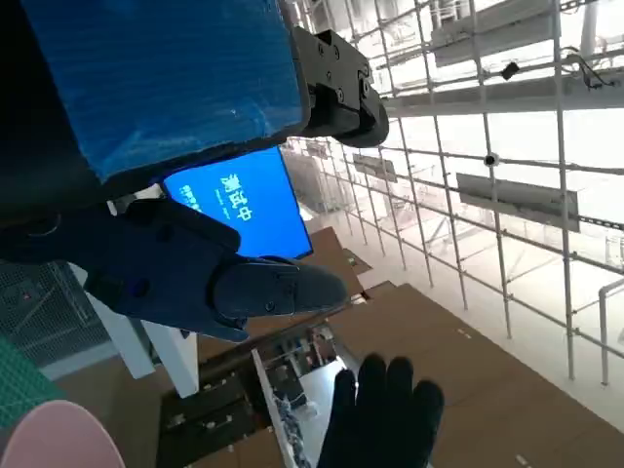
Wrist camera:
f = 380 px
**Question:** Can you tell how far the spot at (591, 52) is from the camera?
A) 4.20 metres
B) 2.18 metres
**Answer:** B)

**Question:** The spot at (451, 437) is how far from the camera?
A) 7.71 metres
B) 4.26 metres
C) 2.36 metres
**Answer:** C)

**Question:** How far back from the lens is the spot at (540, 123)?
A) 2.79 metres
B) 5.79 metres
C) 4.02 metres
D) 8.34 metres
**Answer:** A)

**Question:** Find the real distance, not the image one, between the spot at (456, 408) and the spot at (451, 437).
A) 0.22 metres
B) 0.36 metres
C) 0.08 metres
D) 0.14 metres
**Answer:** A)

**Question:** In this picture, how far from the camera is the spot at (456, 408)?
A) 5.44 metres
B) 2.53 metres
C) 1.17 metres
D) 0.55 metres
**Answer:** B)

